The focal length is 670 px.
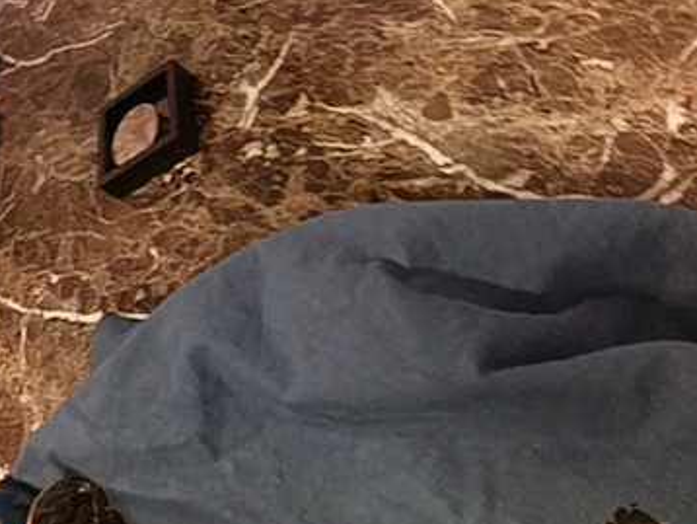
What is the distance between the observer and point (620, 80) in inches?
10.84

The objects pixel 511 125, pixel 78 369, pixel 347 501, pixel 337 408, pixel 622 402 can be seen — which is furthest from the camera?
pixel 78 369

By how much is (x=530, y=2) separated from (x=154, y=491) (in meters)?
0.290

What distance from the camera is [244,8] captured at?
0.423 m

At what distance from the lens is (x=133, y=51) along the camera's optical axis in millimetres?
471

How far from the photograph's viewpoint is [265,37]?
401 millimetres

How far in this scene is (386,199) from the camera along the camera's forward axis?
31.4 centimetres

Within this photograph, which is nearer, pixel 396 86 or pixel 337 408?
pixel 337 408

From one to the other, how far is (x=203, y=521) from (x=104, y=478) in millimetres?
48

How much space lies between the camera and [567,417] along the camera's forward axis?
0.561 feet

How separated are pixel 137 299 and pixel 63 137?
0.604ft

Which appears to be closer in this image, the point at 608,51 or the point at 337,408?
the point at 337,408

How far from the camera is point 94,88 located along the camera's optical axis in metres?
0.480

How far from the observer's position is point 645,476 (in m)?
0.160

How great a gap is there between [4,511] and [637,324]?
0.900 feet

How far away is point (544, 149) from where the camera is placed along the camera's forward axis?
283 millimetres

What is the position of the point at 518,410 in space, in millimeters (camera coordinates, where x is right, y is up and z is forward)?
(46, -40, 173)

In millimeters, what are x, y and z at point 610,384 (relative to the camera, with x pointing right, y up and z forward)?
(68, -33, 164)

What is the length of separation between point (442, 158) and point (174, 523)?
0.666 ft

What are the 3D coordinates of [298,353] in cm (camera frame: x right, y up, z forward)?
(-1.6, -3.0, 21.6)

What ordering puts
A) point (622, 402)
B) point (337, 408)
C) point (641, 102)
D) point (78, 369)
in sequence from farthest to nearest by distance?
point (78, 369)
point (641, 102)
point (337, 408)
point (622, 402)

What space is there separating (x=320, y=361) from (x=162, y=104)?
271 millimetres

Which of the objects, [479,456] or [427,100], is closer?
[479,456]
